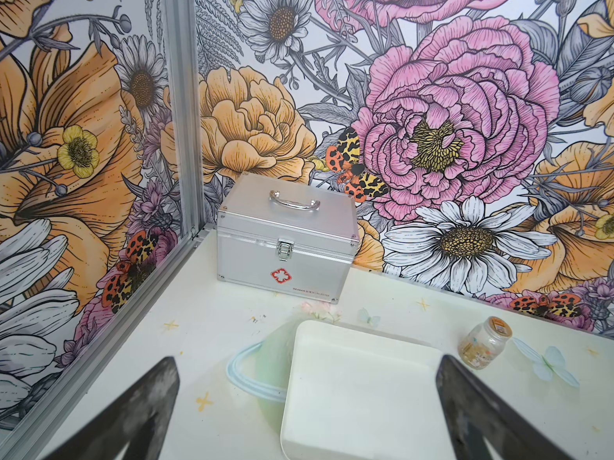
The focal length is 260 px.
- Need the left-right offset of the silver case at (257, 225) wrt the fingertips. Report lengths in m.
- Left: 0.093 metres.
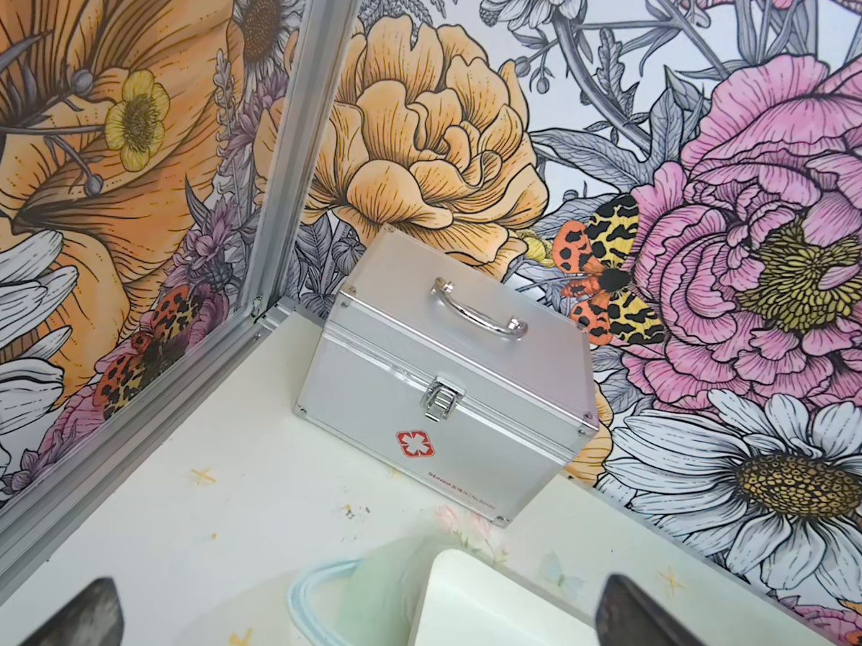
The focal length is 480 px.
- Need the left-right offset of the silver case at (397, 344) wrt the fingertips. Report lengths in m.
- Right: 0.027 metres.
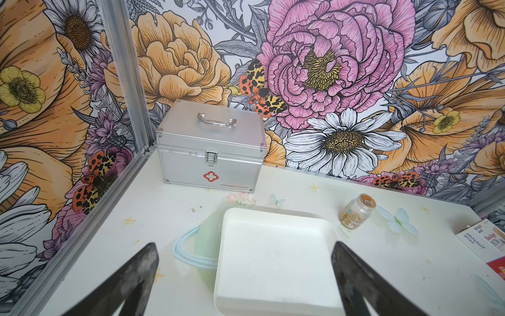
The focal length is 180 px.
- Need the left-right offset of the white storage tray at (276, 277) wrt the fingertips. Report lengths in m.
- Right: 0.060 metres.
